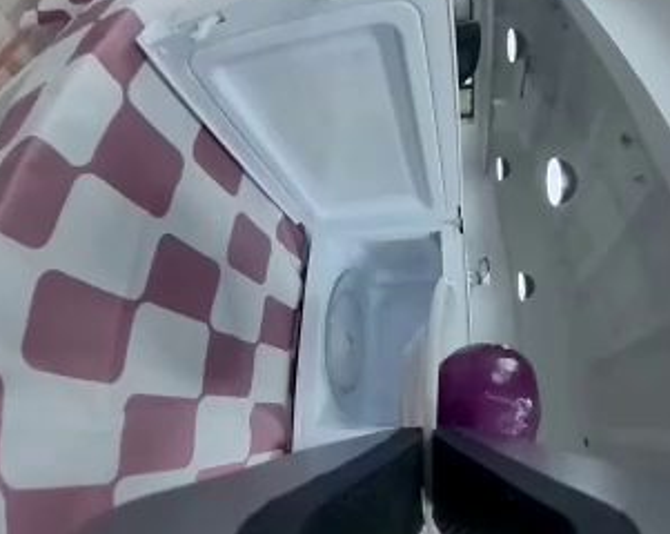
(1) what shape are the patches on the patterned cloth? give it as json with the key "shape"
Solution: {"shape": "rounded square"}
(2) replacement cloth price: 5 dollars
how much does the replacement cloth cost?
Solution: the replacement cloth costs 5 dollars.
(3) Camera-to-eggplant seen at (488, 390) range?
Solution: 103 millimeters from the camera.
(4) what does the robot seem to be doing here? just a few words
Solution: putting a dish in the microwave
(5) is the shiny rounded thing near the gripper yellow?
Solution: no, it's purple
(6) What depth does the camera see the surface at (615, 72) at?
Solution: The depth is 1407 millimeters.
